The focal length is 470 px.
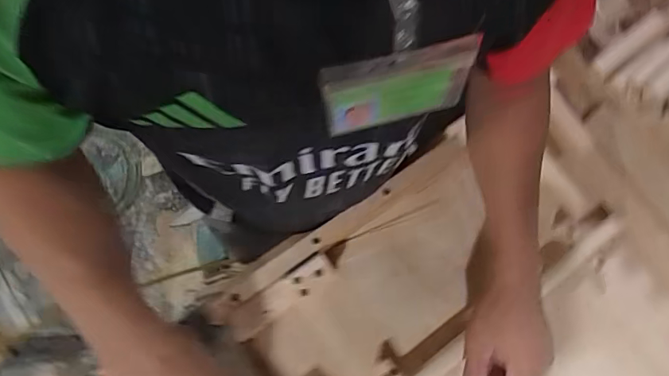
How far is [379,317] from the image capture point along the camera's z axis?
0.584 metres

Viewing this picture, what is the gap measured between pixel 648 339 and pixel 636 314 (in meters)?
0.032

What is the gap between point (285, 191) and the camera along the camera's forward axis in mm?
453

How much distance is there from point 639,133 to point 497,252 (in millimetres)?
227

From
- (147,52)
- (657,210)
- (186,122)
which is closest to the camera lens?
(147,52)

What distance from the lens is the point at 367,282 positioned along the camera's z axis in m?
0.596

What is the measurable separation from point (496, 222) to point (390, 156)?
0.456 feet

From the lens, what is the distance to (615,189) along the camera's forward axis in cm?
57.4

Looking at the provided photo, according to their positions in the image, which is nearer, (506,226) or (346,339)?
(506,226)

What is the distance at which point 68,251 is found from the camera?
15.90 inches

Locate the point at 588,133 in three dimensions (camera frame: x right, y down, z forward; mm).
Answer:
(327, -71, 579)

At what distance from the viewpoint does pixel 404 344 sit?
57.1 cm

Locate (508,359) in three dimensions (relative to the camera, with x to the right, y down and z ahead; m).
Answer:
(0.176, 0.173, 0.458)

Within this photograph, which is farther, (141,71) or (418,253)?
(418,253)

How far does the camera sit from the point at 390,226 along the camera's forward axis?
2.007 feet

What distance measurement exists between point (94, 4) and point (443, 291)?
0.488 metres

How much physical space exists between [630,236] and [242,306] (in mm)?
495

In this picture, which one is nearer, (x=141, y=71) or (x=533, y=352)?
(x=141, y=71)

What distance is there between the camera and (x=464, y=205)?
23.73 inches

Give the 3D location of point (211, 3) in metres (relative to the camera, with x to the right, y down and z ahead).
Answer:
(-0.061, -0.091, 0.235)

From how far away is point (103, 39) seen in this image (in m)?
0.249

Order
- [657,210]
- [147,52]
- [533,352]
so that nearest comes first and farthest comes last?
[147,52] < [533,352] < [657,210]

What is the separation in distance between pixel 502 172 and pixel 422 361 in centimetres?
23.2
